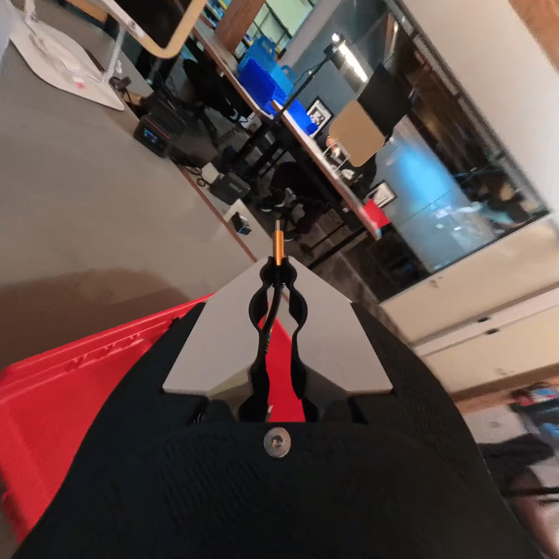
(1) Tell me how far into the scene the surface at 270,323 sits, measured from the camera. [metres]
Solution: The depth is 0.135 metres.
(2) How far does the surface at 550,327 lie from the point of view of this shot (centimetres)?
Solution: Around 336.7 centimetres.
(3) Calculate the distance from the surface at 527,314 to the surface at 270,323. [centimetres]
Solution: It's about 484.7 centimetres.
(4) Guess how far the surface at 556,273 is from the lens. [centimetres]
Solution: 314.8 centimetres.
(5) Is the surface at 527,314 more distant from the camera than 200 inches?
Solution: no
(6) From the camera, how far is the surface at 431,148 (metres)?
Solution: 3.213 metres.
